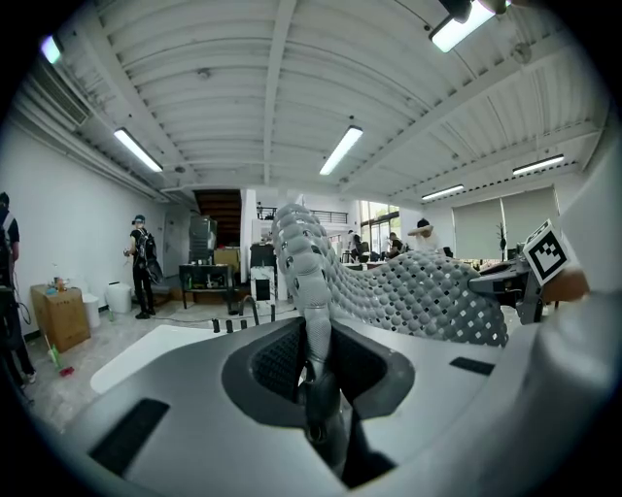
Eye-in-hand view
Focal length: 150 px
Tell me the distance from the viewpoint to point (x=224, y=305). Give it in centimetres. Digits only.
273.6
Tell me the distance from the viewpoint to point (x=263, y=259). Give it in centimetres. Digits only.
318.7
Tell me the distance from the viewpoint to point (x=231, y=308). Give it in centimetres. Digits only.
251.6
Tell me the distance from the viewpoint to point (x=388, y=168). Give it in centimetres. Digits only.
272.1
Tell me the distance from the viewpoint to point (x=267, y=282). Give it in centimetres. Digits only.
267.4
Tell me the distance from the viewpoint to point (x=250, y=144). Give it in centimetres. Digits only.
198.6
